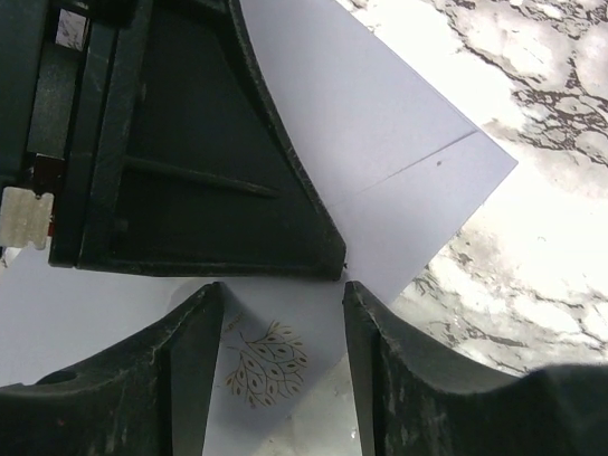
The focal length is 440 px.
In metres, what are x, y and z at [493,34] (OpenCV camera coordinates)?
(0.064, -0.065, 0.147)

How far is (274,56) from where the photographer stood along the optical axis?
0.150 meters

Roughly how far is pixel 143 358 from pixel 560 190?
0.141 metres

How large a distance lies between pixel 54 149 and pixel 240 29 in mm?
50

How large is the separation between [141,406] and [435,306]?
10.7 centimetres

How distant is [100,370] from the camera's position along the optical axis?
0.077 metres

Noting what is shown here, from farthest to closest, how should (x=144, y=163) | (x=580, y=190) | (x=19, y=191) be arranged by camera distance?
(x=580, y=190)
(x=144, y=163)
(x=19, y=191)

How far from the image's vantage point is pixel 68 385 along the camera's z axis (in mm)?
67

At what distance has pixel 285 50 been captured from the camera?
0.150m

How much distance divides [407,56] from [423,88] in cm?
1.2

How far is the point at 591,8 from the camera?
14.6 centimetres

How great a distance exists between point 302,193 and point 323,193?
23 millimetres

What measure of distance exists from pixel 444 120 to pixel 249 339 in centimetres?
10.2

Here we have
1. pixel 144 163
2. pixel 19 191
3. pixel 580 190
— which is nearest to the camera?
pixel 19 191

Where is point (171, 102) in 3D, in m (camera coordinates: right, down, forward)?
(-0.031, -0.030, 0.104)

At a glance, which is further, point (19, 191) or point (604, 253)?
point (604, 253)

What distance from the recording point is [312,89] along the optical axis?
0.150 metres

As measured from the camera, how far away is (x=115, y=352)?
0.088 meters

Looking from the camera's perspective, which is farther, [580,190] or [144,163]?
[580,190]

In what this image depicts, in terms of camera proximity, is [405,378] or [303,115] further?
[303,115]

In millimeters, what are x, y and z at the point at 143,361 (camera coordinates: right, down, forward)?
(-31, 25, 82)

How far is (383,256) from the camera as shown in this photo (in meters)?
0.152

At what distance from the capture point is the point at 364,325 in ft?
0.337
